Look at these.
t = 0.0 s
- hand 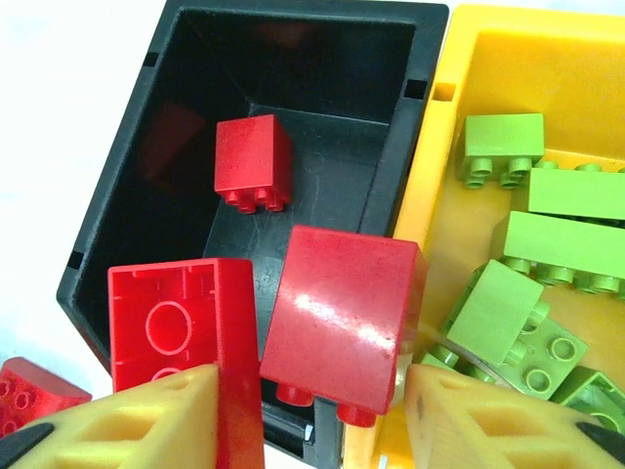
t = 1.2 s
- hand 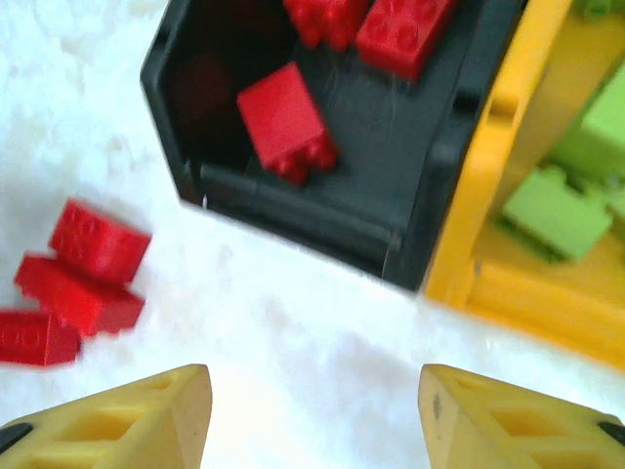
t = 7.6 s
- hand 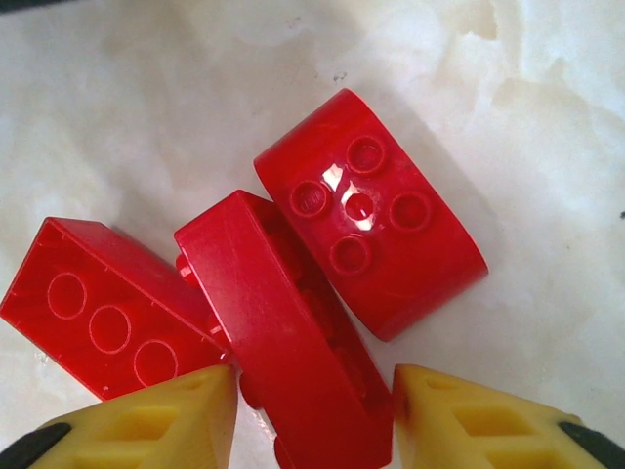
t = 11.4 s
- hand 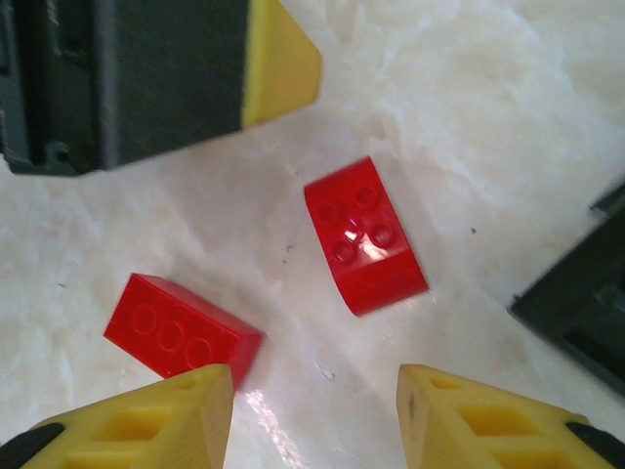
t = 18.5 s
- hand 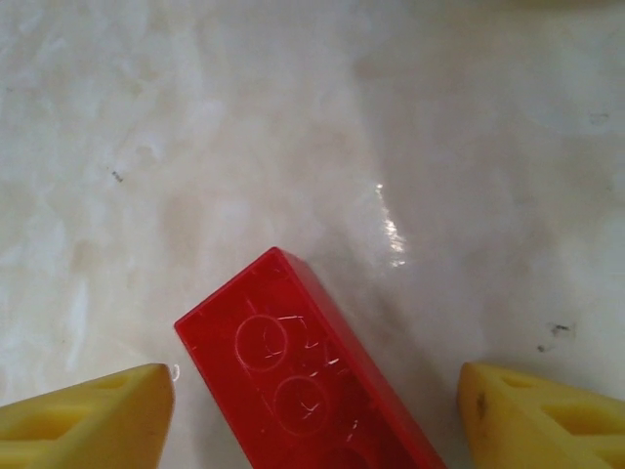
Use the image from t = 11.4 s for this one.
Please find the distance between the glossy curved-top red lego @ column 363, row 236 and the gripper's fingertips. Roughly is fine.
Roughly 0.07 meters

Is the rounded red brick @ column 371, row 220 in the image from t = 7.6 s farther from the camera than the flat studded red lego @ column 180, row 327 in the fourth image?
No

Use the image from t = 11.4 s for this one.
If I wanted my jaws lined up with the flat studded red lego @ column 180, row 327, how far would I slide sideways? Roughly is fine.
Left 0.06 meters

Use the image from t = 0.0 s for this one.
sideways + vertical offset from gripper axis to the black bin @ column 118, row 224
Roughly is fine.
Left 0.08 meters and up 0.01 meters

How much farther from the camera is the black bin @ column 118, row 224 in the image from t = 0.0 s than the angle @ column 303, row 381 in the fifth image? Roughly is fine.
0.08 meters

